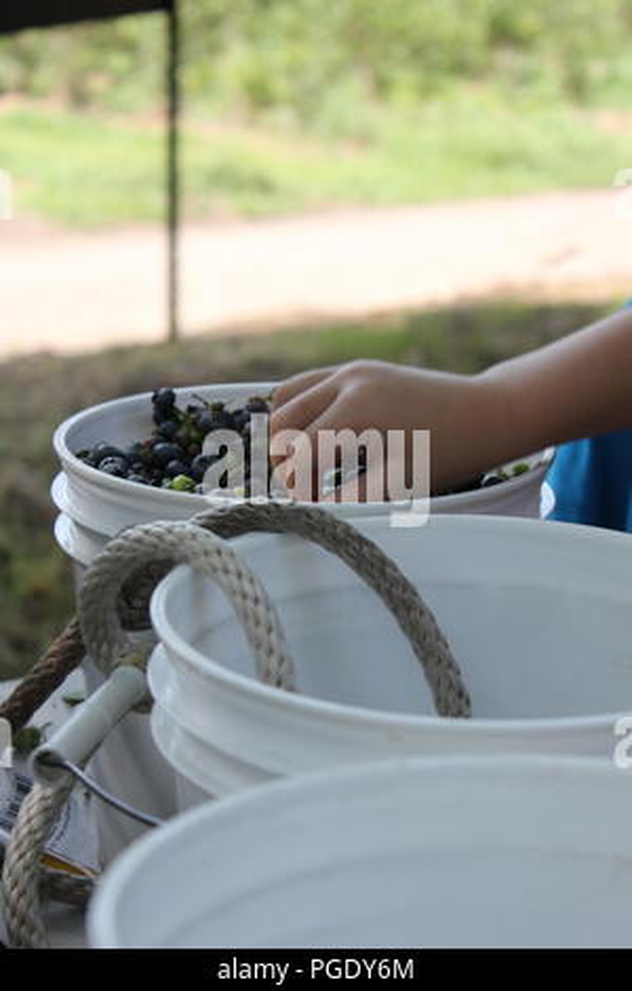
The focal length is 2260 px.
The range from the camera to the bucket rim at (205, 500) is 128.2 cm.
